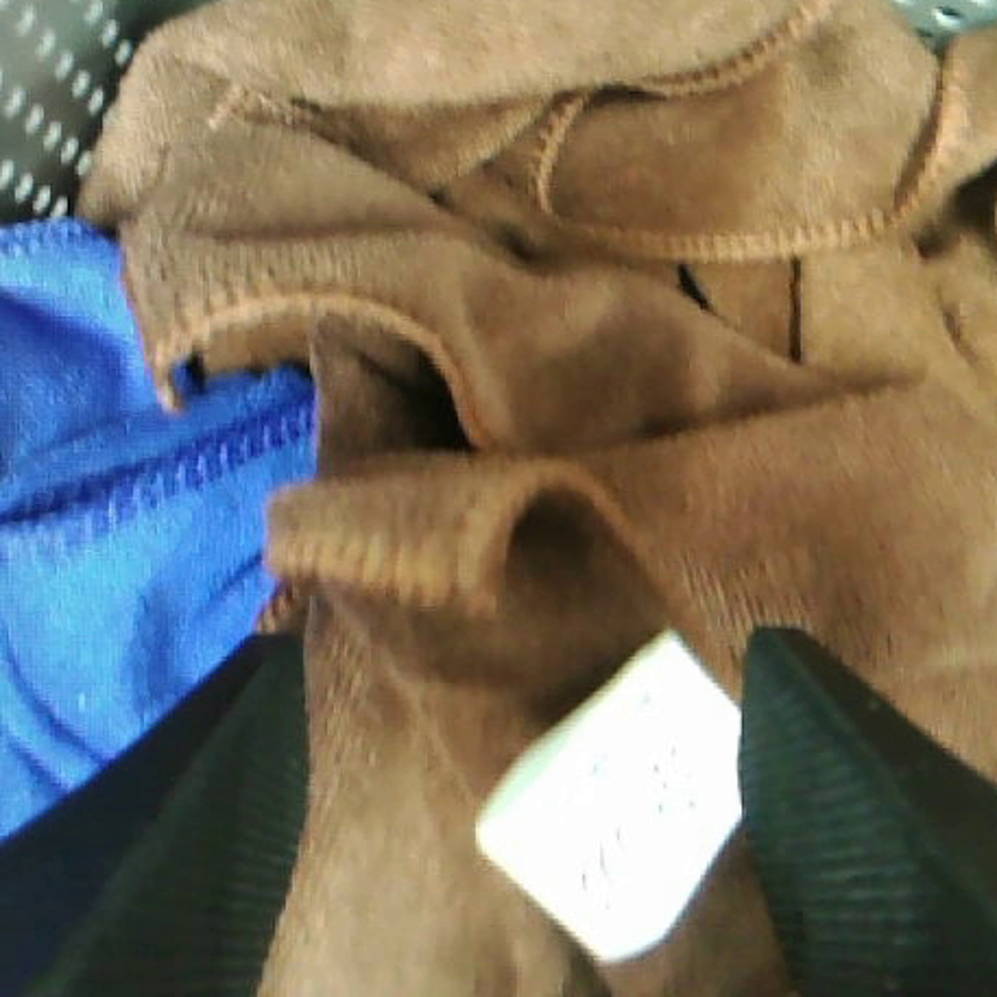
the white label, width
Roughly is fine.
4 centimeters

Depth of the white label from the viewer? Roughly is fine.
14 centimeters

